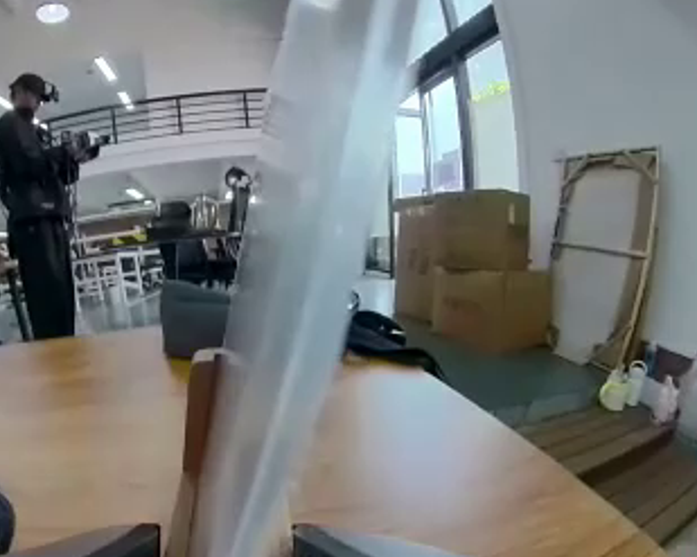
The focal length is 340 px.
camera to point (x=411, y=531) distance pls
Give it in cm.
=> Roughly 19.5 centimeters
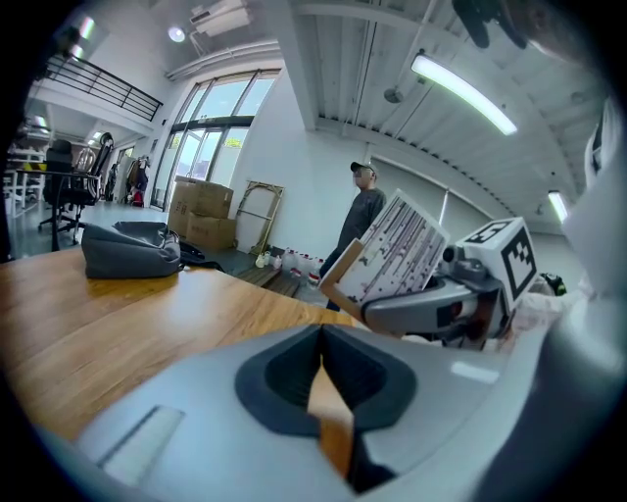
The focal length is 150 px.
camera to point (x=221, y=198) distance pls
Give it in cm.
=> Roughly 177.8 centimeters
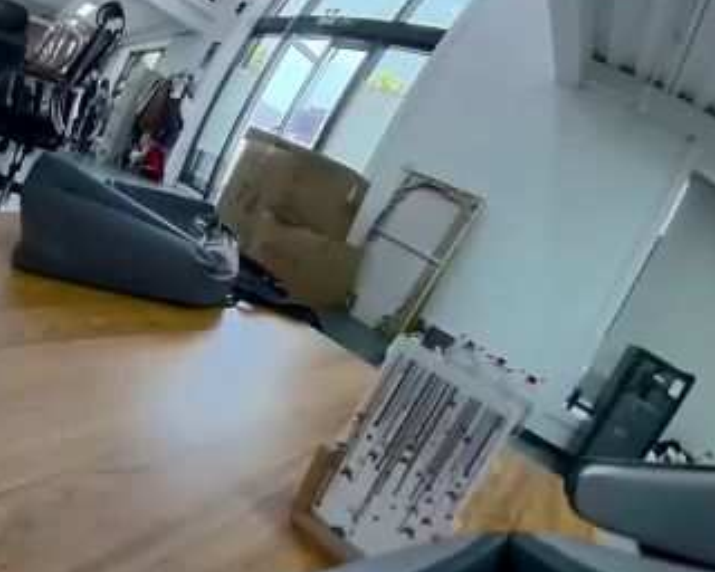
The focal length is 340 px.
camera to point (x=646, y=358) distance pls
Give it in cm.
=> Roughly 132.7 centimeters
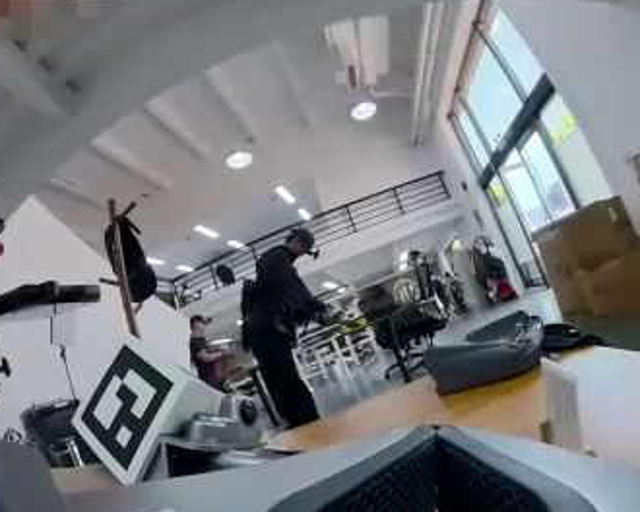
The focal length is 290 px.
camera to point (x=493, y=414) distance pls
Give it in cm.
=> Roughly 42.6 centimeters
